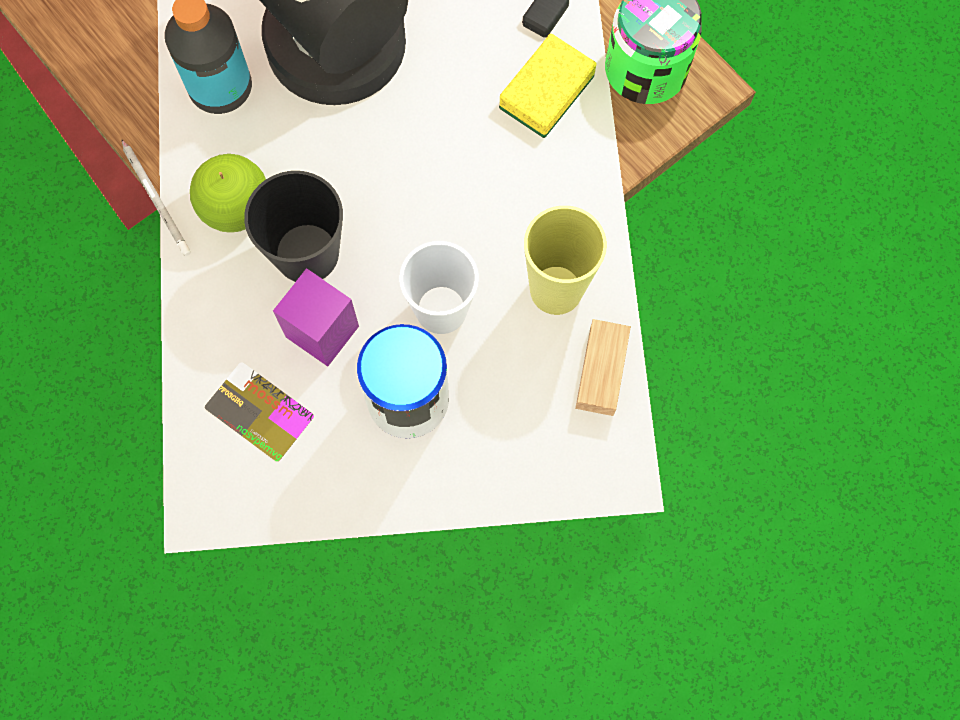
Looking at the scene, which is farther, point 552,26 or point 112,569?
point 112,569

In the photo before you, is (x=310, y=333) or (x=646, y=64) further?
(x=646, y=64)

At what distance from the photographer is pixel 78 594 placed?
1.983 metres

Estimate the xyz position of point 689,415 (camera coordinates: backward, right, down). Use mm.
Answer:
(-2074, 355, 94)

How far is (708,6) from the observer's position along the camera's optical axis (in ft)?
7.538

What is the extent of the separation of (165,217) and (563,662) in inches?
43.48

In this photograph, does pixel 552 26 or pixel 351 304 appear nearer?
pixel 351 304

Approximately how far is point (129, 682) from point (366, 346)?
1.169 m

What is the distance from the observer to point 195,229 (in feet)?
3.783

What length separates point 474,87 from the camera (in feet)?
3.927

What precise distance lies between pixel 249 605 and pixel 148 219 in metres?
0.706

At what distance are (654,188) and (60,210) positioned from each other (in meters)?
1.057

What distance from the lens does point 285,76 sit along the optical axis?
116.4 cm

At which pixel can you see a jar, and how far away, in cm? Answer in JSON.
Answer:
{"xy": [652, 48], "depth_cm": 110.0}

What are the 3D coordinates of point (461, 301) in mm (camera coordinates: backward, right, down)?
(-1130, -17, -54)

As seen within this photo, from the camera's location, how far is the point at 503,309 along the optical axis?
1.133 m

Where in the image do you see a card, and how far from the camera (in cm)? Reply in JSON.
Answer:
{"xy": [259, 411], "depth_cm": 110.3}

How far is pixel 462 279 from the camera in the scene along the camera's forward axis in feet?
3.606

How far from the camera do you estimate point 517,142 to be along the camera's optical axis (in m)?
1.181
